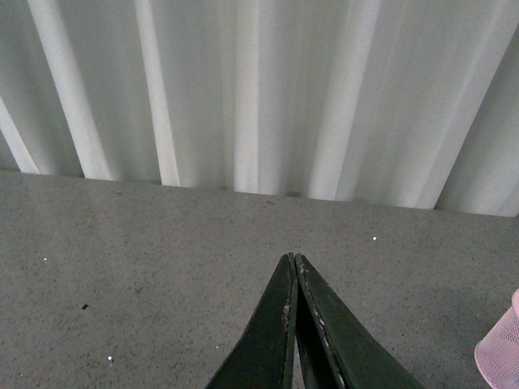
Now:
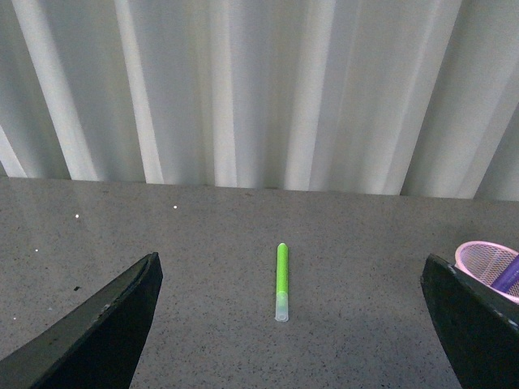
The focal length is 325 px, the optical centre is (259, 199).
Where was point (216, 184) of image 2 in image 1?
[236, 189]
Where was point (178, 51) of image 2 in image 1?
[200, 45]
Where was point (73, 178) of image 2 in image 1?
[86, 176]
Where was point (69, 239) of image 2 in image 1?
[79, 247]
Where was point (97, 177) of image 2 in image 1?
[111, 177]
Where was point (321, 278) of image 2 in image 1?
[349, 307]
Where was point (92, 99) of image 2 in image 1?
[107, 94]
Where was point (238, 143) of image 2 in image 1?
[262, 147]
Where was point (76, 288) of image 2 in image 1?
[84, 307]
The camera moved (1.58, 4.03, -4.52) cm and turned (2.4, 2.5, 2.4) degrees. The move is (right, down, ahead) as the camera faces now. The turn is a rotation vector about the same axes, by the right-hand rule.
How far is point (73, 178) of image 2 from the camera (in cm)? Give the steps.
Same point in image 1: (86, 176)
Lens distortion: small
Without the rotation = (86, 176) rotated by (-2.4, -2.5, -2.4) degrees = (67, 197)
Disparity in y = 197 - 178 = 19 px
Pixels from centre = 197 - 199 = -2 px
Depth = (focal length * move down - pixels from centre * move ahead) / disparity = (325 * 4.03 - (-2) * (-4.52)) / 19 = (1309.75 - 9.04) / 19 = 1300.71 / 19 = 68.5 cm
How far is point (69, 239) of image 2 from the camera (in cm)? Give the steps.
Same point in image 1: (79, 247)
Lens distortion: small
Without the rotation = (79, 247) rotated by (-2.4, -2.5, -2.4) degrees = (61, 271)
Disparity in y = 271 - 239 = 32 px
Pixels from centre = 271 - 199 = 72 px
Depth = (focal length * move down - pixels from centre * move ahead) / disparity = (325 * 4.03 - 72 * (-4.52)) / 32 = (1309.75 - (-325.44)) / 32 = 1635.19 / 32 = 51.1 cm
